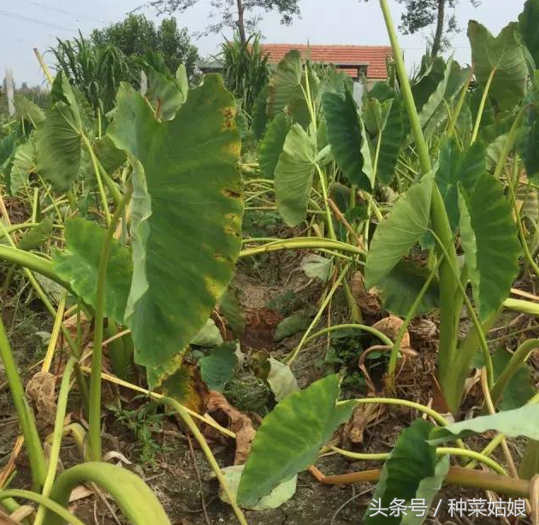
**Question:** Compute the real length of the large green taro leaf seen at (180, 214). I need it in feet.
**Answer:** 1.6 feet.

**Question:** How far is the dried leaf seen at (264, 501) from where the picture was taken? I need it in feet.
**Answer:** 5.2 feet.

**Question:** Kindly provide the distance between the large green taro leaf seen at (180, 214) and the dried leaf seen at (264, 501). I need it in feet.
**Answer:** 1.7 feet.

